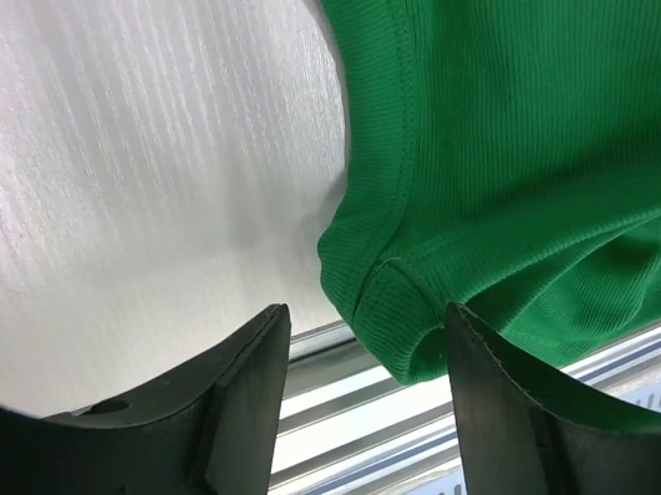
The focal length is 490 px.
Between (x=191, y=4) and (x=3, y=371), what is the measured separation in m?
0.13

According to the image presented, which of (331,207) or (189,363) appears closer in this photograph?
(189,363)

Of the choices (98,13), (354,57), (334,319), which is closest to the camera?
(98,13)

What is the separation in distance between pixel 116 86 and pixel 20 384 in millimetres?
106

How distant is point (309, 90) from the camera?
15.7 centimetres

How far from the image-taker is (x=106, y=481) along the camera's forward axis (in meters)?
0.05

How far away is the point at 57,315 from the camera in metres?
0.16

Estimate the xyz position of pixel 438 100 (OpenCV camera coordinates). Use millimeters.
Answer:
(35, -48, 157)

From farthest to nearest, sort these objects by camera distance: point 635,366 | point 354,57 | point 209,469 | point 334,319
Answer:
point 635,366
point 334,319
point 354,57
point 209,469

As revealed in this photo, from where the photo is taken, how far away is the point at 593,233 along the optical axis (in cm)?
13.9

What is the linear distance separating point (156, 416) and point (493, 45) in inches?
5.21

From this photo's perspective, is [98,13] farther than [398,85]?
No

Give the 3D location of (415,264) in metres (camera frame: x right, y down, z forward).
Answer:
(0.027, 0.005, 0.153)

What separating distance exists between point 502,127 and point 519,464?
0.11 meters

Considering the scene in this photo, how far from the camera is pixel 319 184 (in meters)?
0.17

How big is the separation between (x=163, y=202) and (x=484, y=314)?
0.384 ft

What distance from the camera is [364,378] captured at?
8.53 inches

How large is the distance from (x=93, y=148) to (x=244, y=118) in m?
0.04

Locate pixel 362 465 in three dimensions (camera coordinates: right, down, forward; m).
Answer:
(0.016, 0.108, 0.238)

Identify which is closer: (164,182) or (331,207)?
(164,182)

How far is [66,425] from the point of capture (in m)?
0.04

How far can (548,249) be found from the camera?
0.14 meters

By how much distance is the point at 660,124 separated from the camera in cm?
14.5
